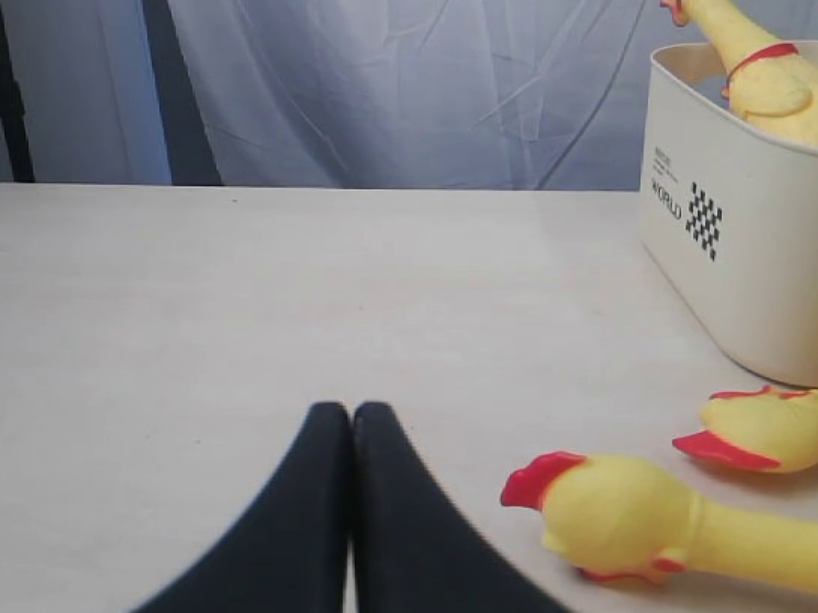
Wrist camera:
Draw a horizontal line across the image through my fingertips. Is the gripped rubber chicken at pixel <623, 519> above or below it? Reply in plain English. In the image, the gripped rubber chicken at pixel <623, 519> is below the fingertips.
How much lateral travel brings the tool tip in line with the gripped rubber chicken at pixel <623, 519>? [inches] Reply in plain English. I'd say 4.2 inches right.
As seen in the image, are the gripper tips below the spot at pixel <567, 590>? No.
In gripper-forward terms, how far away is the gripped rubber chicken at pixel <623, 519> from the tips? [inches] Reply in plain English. Close to 5.4 inches.
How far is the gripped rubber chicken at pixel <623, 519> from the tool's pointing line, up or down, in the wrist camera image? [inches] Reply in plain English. You need 5.1 inches down.
